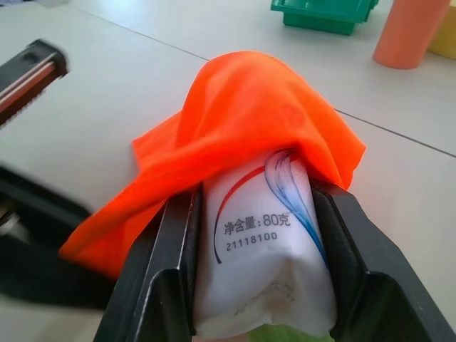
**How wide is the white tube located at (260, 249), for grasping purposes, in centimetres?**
Around 2.9 centimetres

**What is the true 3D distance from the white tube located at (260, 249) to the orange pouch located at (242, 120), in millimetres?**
Around 37 millimetres

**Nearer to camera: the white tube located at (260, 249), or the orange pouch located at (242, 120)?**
The white tube

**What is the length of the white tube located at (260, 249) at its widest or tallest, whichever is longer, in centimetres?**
Around 4.2 centimetres

